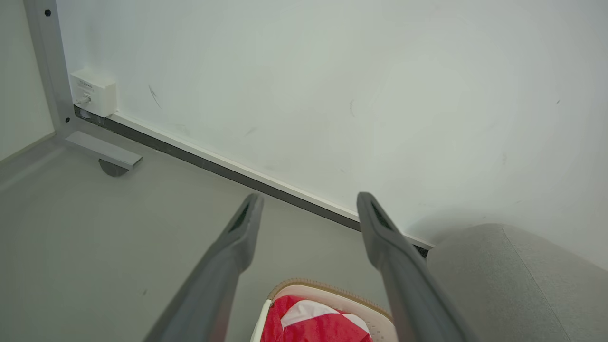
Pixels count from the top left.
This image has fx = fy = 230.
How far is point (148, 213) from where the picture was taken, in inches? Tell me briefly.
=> The distance from the camera to point (148, 213) is 21.8 inches.
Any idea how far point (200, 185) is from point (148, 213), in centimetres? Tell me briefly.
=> A straight line from point (200, 185) to point (148, 213) would be 15.8 centimetres long.
